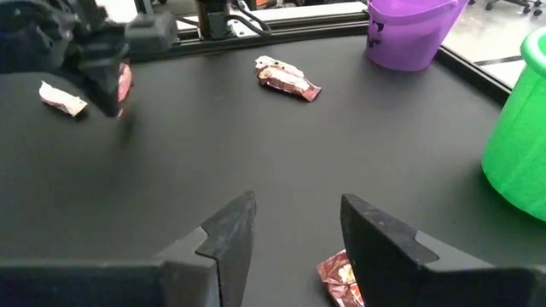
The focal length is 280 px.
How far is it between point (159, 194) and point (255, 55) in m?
0.312

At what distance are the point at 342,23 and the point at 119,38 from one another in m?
0.452

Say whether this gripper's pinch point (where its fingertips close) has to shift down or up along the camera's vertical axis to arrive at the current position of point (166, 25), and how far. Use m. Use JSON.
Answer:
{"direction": "up", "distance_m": 0.139}

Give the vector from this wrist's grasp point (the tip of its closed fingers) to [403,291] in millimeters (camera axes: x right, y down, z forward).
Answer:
(19, 13, -46)

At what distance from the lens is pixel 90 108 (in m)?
0.377

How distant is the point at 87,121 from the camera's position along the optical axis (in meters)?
0.358

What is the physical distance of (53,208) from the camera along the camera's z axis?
0.266m

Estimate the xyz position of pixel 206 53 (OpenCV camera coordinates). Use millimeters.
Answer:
(-122, -182, 493)

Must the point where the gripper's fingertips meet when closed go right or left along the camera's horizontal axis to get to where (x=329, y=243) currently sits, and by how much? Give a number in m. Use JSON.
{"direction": "right", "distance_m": 0.038}

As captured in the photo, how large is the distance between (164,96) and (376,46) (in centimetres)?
34.6

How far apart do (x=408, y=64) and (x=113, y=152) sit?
447 millimetres

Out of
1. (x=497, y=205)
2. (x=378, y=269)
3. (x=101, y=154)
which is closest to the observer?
(x=378, y=269)

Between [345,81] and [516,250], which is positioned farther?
[345,81]

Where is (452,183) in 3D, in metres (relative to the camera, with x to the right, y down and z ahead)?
(0.189, 0.030, 0.292)

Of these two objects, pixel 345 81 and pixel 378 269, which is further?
pixel 345 81

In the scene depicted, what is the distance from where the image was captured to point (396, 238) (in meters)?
0.069

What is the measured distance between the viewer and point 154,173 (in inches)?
11.75

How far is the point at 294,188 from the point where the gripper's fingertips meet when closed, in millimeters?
178

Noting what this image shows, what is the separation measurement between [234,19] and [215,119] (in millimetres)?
239

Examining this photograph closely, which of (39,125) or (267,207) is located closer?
(267,207)

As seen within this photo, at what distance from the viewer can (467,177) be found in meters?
0.298

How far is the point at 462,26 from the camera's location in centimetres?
290.4

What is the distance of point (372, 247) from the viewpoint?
0.079 m

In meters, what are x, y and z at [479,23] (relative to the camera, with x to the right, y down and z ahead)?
(2.209, -1.421, 2.960)

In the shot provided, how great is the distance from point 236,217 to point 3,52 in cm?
22.9

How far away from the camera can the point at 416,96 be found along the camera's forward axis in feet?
1.340

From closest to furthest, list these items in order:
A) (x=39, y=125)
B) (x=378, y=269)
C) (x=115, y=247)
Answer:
(x=378, y=269), (x=115, y=247), (x=39, y=125)
